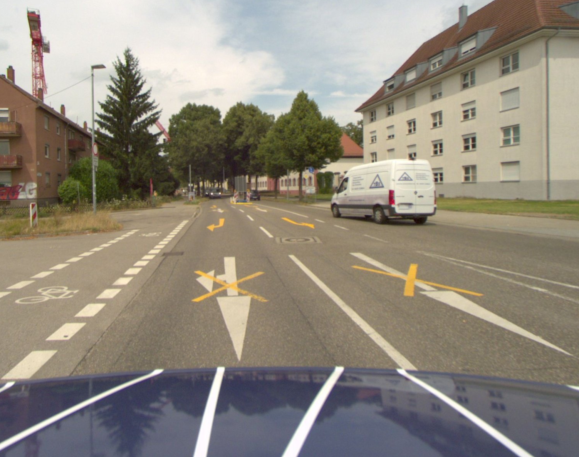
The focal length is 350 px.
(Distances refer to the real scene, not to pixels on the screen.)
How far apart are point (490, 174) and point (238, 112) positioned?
41.1 m

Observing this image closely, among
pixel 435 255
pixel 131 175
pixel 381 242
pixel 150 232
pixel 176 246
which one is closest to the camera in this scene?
pixel 435 255

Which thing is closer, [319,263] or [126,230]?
[319,263]

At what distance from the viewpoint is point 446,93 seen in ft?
114

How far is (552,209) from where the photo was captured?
2074 centimetres

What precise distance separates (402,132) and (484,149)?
11.0 metres

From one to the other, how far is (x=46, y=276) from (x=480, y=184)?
3320 cm

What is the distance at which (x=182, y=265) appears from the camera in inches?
304

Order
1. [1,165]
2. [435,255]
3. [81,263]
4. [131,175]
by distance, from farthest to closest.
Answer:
[131,175] > [1,165] > [435,255] > [81,263]

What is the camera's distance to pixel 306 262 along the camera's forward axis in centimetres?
808

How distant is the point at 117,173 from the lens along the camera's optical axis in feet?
114

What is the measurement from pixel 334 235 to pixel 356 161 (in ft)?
190

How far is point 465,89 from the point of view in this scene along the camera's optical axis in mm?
32807

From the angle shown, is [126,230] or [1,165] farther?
[1,165]

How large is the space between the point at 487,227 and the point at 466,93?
22.2 m

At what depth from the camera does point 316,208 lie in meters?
29.0

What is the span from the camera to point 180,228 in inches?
575

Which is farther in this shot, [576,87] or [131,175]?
[131,175]

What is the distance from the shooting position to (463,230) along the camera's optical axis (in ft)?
47.1

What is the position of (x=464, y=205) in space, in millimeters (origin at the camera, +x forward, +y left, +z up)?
(24737, -10544, 1593)

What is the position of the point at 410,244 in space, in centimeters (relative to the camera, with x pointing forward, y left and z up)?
(1068, -315, -40)

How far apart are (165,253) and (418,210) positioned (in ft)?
30.6

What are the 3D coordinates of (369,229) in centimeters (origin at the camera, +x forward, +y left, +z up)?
(1437, -284, 4)
